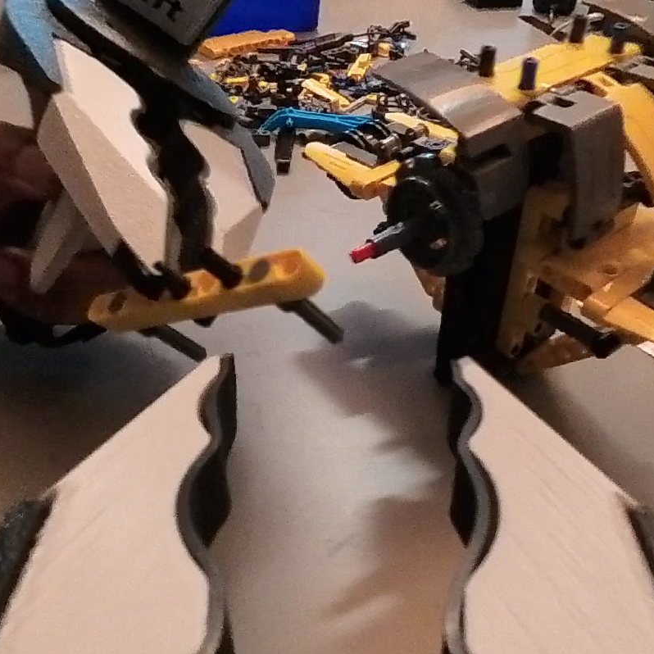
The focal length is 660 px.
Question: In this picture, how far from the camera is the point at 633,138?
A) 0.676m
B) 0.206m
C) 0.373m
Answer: B

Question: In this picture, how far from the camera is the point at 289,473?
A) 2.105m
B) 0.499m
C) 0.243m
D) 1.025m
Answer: C

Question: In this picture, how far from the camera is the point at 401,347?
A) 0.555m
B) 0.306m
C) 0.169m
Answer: B

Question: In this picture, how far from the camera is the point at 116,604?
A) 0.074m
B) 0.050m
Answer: A

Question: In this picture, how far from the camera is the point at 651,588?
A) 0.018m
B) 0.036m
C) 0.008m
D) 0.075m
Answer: D

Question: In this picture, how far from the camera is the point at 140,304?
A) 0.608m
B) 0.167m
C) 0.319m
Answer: B

